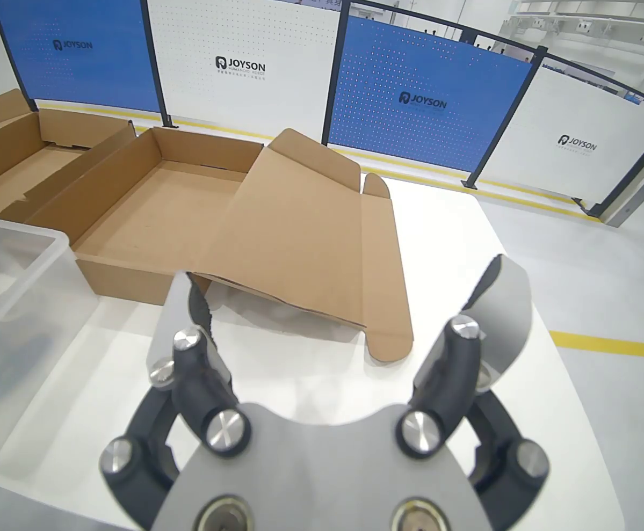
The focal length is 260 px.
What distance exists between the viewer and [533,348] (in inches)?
13.03

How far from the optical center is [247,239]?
1.017 ft

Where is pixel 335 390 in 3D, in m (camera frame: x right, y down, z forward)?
(0.014, 0.129, 0.266)

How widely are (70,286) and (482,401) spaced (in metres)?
0.341

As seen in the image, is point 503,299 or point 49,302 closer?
point 503,299

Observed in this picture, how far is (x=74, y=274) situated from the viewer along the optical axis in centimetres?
24.7

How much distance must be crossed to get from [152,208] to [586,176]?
337.0 centimetres

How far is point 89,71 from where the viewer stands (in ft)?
6.792

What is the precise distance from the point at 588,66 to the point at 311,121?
7.987ft

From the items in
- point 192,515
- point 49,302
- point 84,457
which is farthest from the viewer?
point 49,302

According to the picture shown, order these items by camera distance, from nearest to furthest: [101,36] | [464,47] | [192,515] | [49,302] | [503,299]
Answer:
1. [192,515]
2. [503,299]
3. [49,302]
4. [464,47]
5. [101,36]

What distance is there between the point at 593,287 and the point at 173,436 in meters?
2.451

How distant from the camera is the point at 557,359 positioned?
1.064 feet

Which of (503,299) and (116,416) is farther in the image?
(116,416)

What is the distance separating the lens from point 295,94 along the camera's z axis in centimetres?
209.0

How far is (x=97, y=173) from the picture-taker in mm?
360

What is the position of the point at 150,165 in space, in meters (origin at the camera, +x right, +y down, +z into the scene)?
(-0.319, -0.185, 0.465)

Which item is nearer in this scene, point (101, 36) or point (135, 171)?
point (135, 171)

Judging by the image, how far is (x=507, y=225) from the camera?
1984 mm

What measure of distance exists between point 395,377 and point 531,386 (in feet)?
0.570

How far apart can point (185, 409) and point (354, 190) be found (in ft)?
1.605

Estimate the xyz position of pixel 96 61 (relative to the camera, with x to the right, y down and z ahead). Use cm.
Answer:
(-194.7, -175.7, 200.7)

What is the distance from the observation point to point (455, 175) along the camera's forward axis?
2440mm
